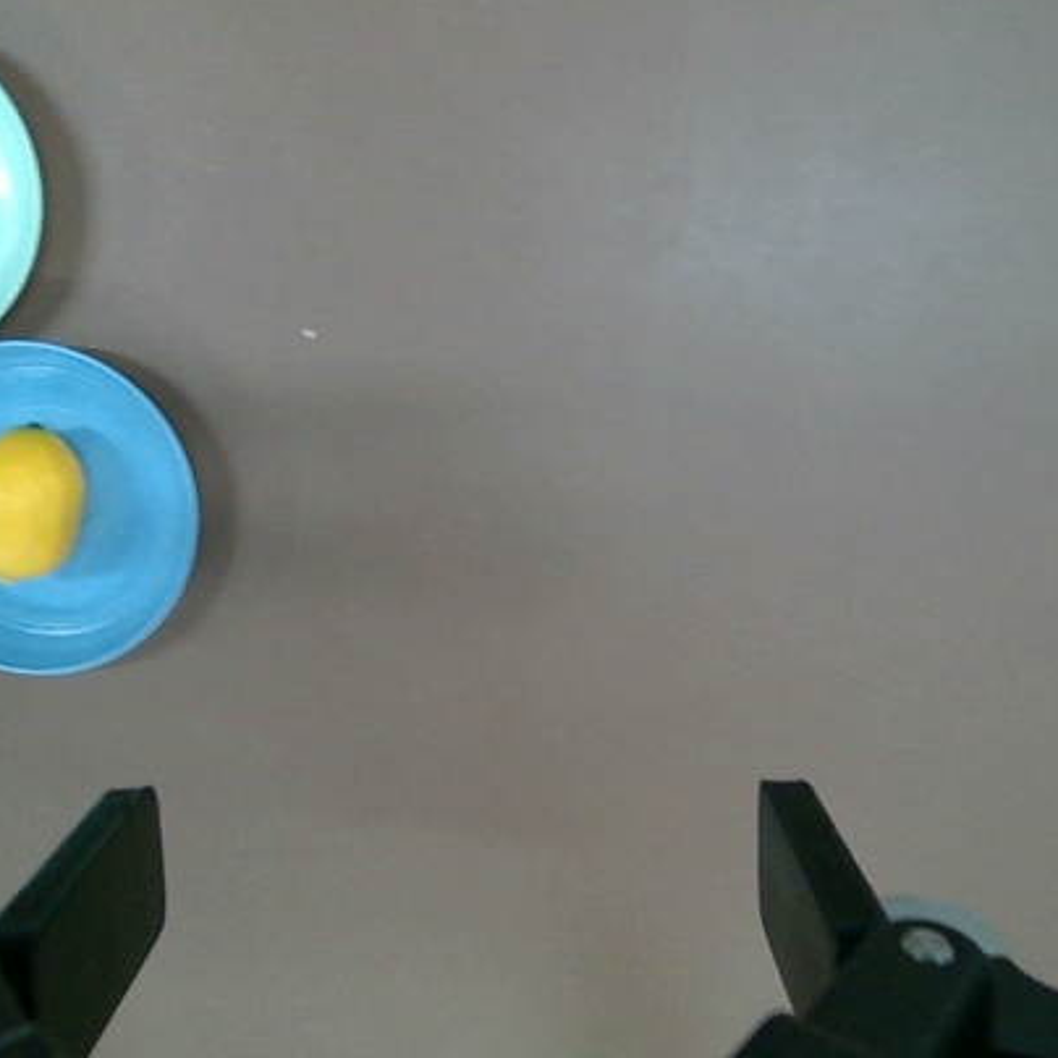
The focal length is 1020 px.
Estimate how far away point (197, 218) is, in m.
0.58
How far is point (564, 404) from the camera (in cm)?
58.8
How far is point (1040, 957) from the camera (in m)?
0.63
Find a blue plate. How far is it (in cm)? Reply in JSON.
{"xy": [77, 619], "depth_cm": 60.1}
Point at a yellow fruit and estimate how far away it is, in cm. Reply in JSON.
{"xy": [24, 493], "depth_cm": 54.5}
